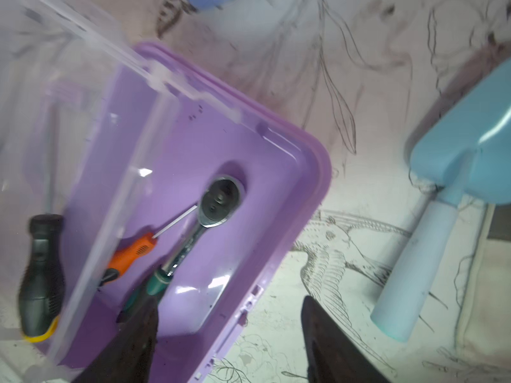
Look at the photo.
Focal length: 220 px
Query: How far forward, along the gripper's axis, is the orange grip at (126, 256) from the tips of the jaws? No need to be exact. Reply in plain English.
Result: The remaining forward travel before the fingers are even with the orange grip at (126, 256) is 116 millimeters.
Query: Which way is the orange grip at (126, 256) from the gripper, left or right? Reply in plain English.
Result: To grasp the orange grip at (126, 256), the jaws have to slide left.
